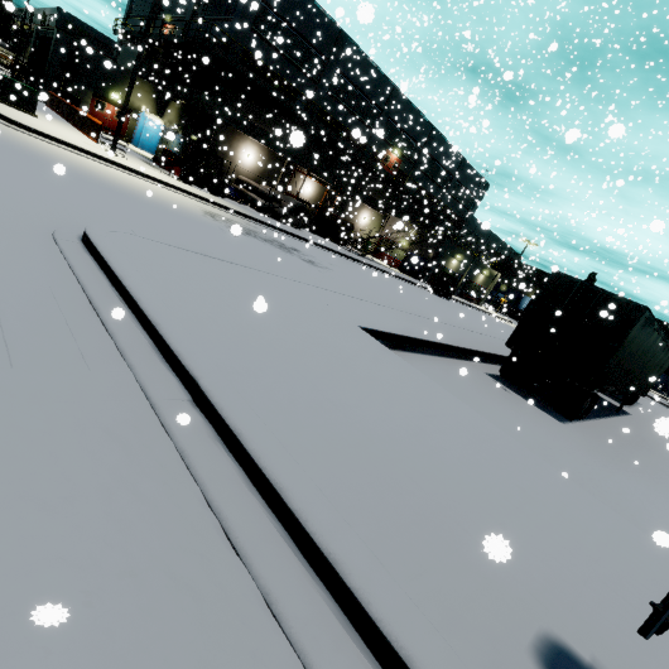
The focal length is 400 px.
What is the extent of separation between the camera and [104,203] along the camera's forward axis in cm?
1002

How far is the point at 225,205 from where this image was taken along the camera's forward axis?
21134 mm

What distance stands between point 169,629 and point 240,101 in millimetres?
34437

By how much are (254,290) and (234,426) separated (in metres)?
4.88

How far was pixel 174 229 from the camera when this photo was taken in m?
11.2

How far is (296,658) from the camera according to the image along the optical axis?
221 centimetres

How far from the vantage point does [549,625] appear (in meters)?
3.08

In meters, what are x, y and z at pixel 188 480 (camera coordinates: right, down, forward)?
(-1.12, 1.11, 3.01)

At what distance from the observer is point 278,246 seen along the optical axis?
18.0 m

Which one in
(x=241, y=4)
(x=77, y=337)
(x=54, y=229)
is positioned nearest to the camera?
(x=77, y=337)

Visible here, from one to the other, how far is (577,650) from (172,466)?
3263mm

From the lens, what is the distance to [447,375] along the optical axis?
37.1 ft

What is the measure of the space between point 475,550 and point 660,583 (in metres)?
2.82

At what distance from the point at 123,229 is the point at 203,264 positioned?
1600mm

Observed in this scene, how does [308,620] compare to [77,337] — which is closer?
[308,620]

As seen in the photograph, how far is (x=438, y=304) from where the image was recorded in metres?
29.5

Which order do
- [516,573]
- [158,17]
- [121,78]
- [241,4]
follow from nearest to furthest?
[516,573] < [241,4] < [121,78] < [158,17]

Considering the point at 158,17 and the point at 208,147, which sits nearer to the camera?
the point at 208,147

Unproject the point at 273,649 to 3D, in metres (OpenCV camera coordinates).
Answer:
(-0.34, 1.74, 2.19)

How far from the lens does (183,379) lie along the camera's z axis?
4.04 metres

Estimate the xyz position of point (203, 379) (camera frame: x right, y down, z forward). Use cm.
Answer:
(-128, 44, 387)

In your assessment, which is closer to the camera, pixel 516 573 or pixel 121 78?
pixel 516 573

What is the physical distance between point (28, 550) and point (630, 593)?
16.9 feet
